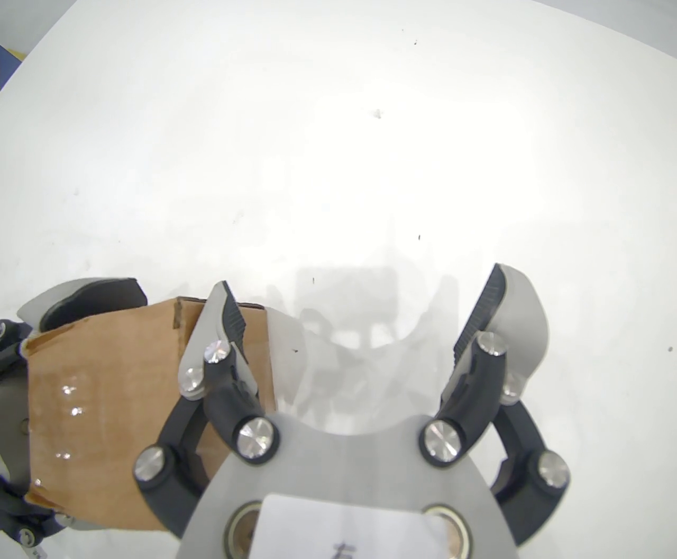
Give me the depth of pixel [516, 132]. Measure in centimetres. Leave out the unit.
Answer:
18.4
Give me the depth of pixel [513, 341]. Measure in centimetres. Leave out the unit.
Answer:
7.1
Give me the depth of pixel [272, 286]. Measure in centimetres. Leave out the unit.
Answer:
17.7
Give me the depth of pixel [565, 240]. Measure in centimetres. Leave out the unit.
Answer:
16.3
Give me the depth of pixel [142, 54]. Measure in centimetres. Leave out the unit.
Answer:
25.1
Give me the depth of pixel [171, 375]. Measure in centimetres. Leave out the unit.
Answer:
8.6
